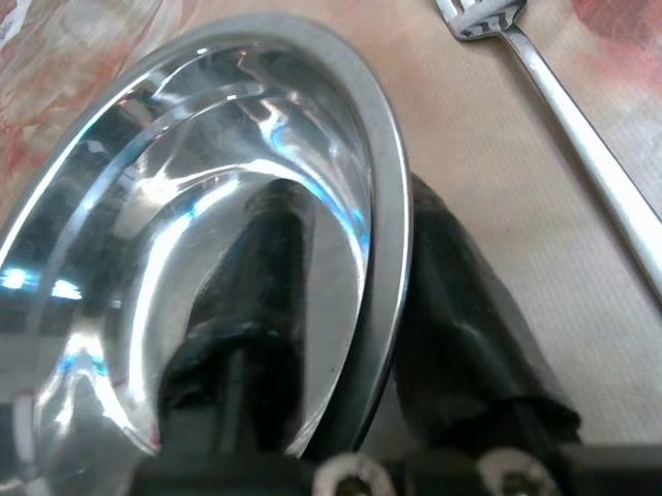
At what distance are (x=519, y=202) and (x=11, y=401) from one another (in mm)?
159

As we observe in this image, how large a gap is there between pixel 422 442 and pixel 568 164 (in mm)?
72

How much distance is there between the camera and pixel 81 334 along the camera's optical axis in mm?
149

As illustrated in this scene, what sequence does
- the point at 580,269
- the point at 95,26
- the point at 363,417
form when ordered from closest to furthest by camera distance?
the point at 363,417
the point at 580,269
the point at 95,26

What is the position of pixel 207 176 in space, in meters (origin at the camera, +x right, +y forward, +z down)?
(-0.045, 0.152, -0.023)

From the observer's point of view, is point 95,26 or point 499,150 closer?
point 499,150

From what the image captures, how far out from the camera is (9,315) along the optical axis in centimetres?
13.8

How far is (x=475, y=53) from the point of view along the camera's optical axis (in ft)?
0.41

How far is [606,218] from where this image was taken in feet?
0.29

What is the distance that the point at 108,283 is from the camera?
0.511 feet

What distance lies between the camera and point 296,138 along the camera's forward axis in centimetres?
12.8

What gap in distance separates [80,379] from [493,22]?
178 mm

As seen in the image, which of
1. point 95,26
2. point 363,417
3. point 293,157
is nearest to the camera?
point 363,417

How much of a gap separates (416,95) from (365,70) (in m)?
0.04

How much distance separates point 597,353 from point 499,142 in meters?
0.06

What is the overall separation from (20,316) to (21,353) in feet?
0.04

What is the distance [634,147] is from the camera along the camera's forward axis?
9.0 centimetres

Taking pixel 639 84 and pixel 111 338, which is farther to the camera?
pixel 111 338

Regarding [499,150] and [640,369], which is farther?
[499,150]

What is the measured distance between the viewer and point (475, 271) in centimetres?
8.2

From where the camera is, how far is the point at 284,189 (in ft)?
0.32

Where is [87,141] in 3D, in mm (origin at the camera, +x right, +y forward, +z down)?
(-86, 147, -35)

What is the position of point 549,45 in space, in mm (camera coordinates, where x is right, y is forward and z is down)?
(60, 113, -53)
